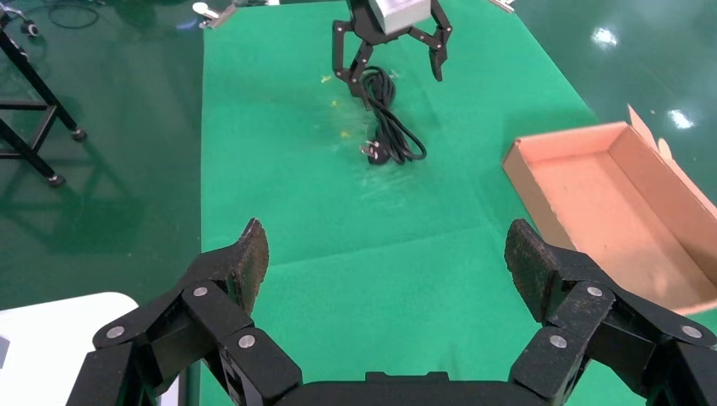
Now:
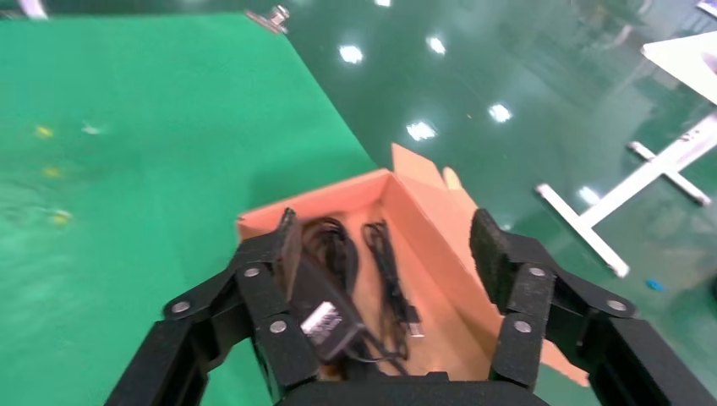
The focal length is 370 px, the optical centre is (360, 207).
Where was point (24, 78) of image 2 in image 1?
[352, 39]
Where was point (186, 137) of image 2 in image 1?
[455, 86]
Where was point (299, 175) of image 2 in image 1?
[539, 123]
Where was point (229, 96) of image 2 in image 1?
[480, 59]
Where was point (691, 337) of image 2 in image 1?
out of view
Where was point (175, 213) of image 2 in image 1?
[455, 136]
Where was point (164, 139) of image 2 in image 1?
[441, 86]
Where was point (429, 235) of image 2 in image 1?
[664, 177]
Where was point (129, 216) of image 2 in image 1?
[428, 133]
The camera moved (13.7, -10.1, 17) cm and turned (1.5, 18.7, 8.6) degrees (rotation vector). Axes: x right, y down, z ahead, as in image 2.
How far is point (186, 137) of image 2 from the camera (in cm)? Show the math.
In image 1: (455, 86)
Lens distortion: small
Corrected for the turn = (455, 86) rotated by (-1.5, -18.7, -8.6) degrees = (315, 96)
Shift in x = 315 - 186 = 129 px
Pixels from centre = 315 - 360 = -45 px
Depth = (focal length * move right - pixels from centre * move ahead) / shift = (370 * 13.7 - (-45) * 17) / 129 = (5069 - (-765)) / 129 = 5834 / 129 = 45.2 cm
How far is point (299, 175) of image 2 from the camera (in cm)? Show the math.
In image 1: (539, 123)
Lens distortion: small
Corrected for the turn = (539, 123) rotated by (-1.5, -18.7, -8.6) degrees = (394, 125)
Shift in x = 394 - 299 = 95 px
Pixels from centre = 394 - 360 = 34 px
Depth = (focal length * move right - pixels from centre * move ahead) / shift = (370 * 13.7 - 34 * 17) / 95 = (5069 - 578) / 95 = 4491 / 95 = 47.3 cm
